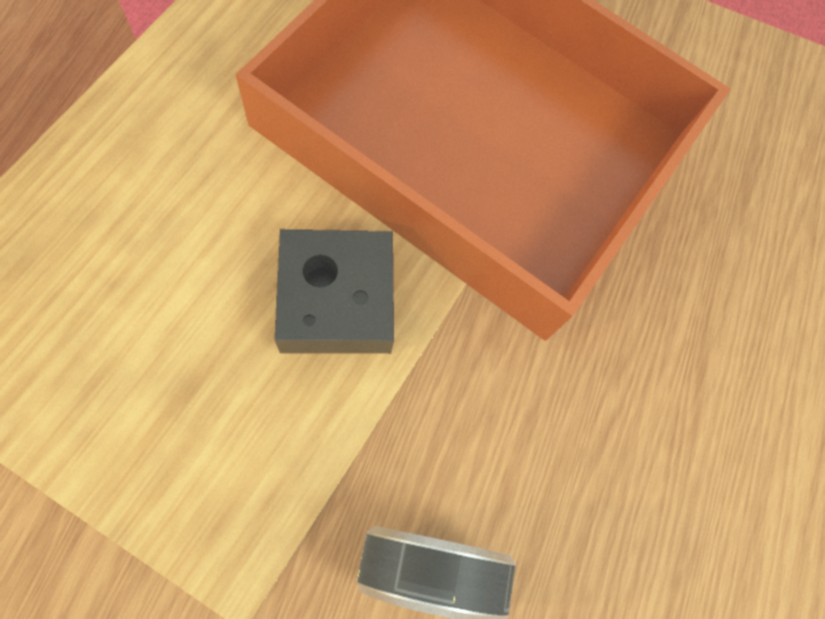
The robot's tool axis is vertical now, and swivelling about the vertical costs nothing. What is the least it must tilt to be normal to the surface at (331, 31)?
90 degrees
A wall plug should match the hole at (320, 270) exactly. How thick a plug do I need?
0.02 m
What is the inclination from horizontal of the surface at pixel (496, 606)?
45 degrees
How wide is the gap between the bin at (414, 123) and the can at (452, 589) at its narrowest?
0.14 m
